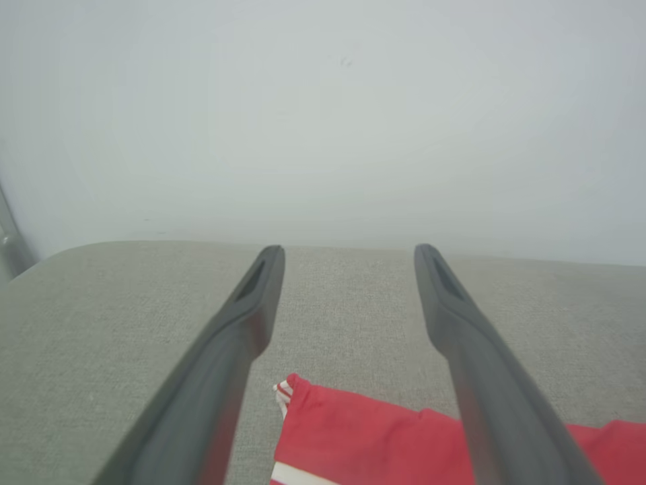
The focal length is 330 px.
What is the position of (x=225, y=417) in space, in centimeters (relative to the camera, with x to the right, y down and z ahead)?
(-1.9, 3.4, 6.6)

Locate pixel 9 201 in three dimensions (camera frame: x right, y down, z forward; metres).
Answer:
(-0.640, -0.084, 0.721)

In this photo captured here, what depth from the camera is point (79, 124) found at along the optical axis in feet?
2.058

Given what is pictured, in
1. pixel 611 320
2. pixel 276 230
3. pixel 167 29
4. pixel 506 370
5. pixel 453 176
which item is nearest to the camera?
pixel 506 370

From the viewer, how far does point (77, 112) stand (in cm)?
61.5

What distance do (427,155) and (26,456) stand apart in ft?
2.063

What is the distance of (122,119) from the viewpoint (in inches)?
24.28

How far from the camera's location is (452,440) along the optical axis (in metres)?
0.218

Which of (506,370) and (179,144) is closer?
(506,370)

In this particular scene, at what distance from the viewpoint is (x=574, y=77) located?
52.7cm

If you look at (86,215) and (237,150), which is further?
(86,215)

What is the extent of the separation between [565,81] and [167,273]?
0.711m

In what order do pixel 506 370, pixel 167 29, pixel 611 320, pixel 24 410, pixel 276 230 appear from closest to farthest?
pixel 506 370
pixel 24 410
pixel 611 320
pixel 167 29
pixel 276 230

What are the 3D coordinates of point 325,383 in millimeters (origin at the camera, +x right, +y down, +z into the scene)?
(2, 119, 285)

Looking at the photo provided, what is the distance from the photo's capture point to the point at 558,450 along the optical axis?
0.047 m

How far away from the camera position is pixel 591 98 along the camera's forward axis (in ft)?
1.774

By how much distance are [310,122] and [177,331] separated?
41.6 centimetres

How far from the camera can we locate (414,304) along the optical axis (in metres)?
0.378

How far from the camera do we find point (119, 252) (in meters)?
0.482

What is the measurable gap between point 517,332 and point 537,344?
0.071 ft

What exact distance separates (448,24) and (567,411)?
562 mm

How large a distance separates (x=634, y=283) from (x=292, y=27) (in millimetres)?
665

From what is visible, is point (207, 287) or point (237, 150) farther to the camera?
point (237, 150)
